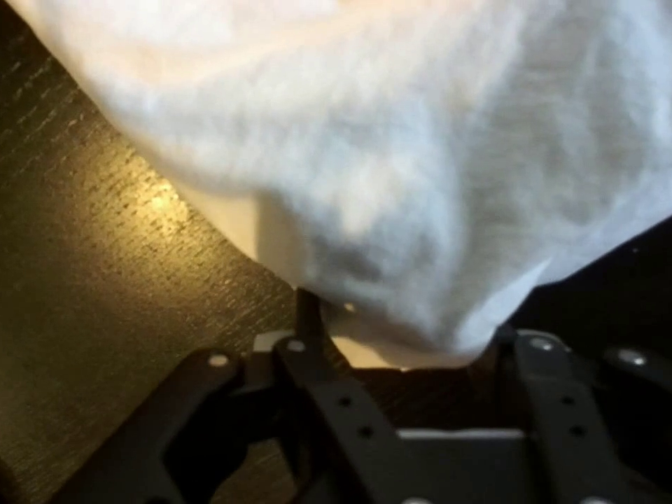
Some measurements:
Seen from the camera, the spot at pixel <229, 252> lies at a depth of 173 mm.
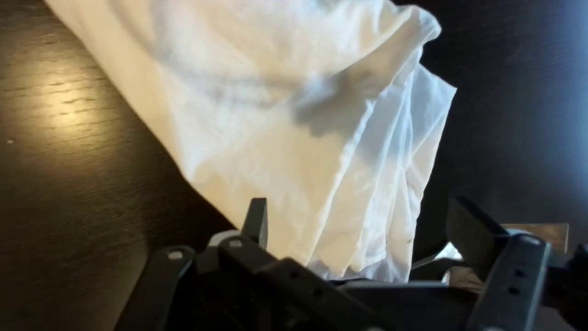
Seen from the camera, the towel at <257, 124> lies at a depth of 273 mm.
